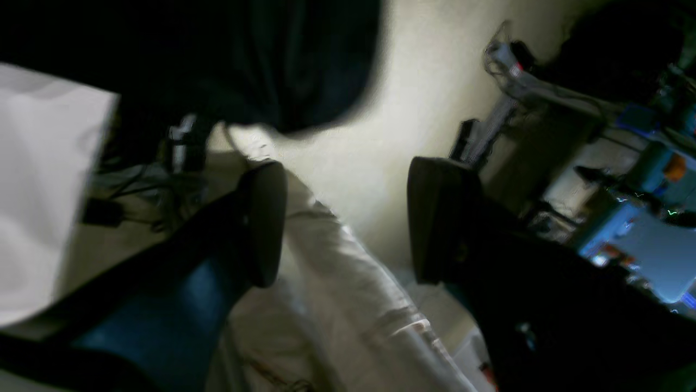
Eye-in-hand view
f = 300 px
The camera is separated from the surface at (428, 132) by 1.5 meters.
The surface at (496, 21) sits 1.4 meters from the camera.
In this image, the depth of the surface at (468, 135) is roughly 1.7 meters.
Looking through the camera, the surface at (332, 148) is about 1.3 meters away.
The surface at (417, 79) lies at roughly 1.3 meters from the camera.
